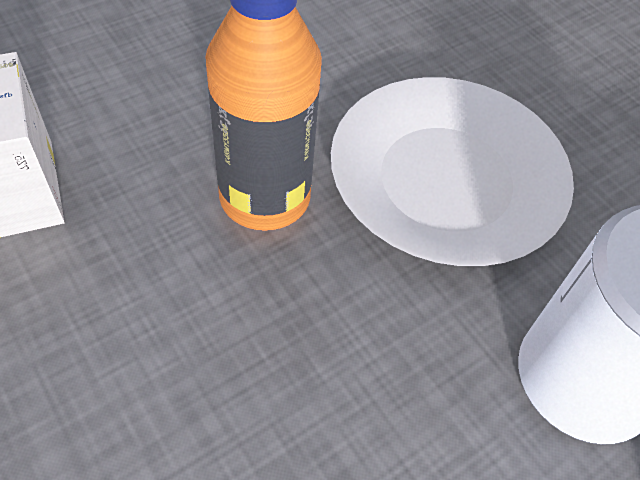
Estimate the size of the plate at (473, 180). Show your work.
Physical span ≈ 14.8 cm
Edges: (338, 126), (565, 217)
Span in the image = √((565 - 338)² + (217 - 126)²) = 245 px
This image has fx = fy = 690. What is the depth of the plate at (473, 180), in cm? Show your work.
Distance from the camera = focal length · physical span / span in the image = 690 · 14.8 / 245 = 41.7 cm
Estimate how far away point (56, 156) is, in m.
0.430
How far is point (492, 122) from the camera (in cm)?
45.5
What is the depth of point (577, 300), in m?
0.294
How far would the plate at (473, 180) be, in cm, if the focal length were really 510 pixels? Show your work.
Distance from the camera = focal length · physical span / span in the image = 510 · 14.8 / 245 = 30.8 cm
